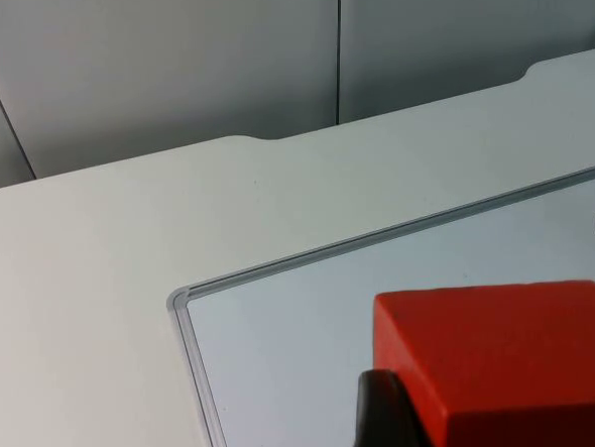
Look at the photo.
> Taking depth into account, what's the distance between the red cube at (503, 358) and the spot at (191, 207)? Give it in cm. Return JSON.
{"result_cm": 59.4}
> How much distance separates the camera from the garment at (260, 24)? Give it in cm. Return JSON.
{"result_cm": null}
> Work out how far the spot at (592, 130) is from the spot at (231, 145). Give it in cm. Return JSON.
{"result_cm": 43.2}
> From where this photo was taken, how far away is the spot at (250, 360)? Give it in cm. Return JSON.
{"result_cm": 52.9}
